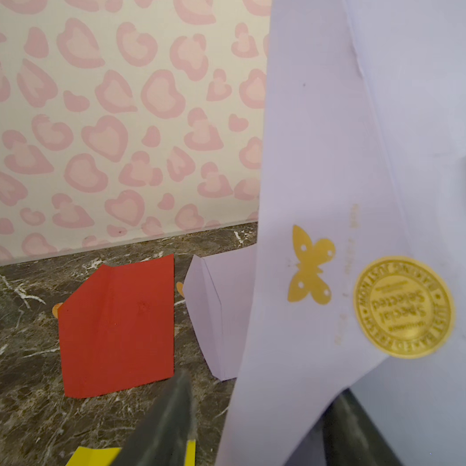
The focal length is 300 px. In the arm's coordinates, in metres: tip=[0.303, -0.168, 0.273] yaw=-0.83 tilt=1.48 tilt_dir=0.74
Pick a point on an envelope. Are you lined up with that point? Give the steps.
Envelope: at (427, 48)
Going straight down, the gripper lands at: (254, 384)
Gap right in the image ≈ 0.047 m
Gap up in the image ≈ 0.037 m
Image right, in the arm's axes = (cos(yaw), sin(yaw)) = (cos(-0.83), sin(-0.83)) = (0.675, -0.738)
Image up, in the arm's axes = (-sin(yaw), cos(yaw)) = (0.738, 0.675)
Move = gap right × image right + gap up × image up = 0.047 × (0.675, -0.738) + 0.037 × (0.738, 0.675) = (0.059, -0.010) m
Target = tip + move = (0.303, -0.168) + (0.059, -0.010) = (0.362, -0.178) m
Distance to move = √(0.059² + (-0.010)²) = 0.060 m
Lined up (within 0.02 m)? 0.060 ≥ 0.02, so no
